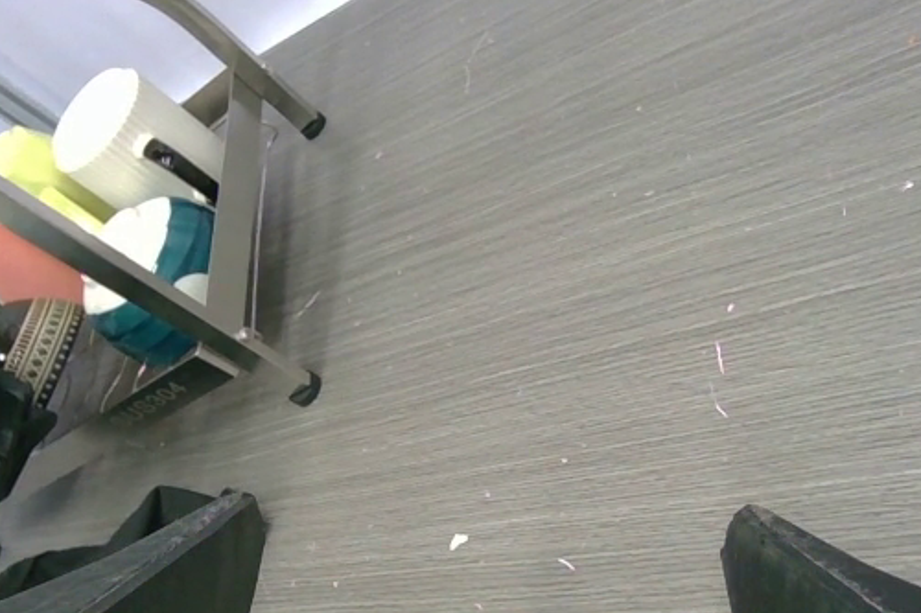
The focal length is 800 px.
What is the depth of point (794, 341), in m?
0.335
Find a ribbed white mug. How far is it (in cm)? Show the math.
Location: (120, 113)
Opposite edges: (102, 198), (174, 102)
Span in pixels = √((174 - 102)² + (198 - 102)²) = 120 px
Real span ≈ 8.2 cm
Depth = focal length × real span / span in pixels = 800 × 8.2 / 120 = 54.7 cm
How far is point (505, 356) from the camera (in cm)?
42.8
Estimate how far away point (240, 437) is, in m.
0.539
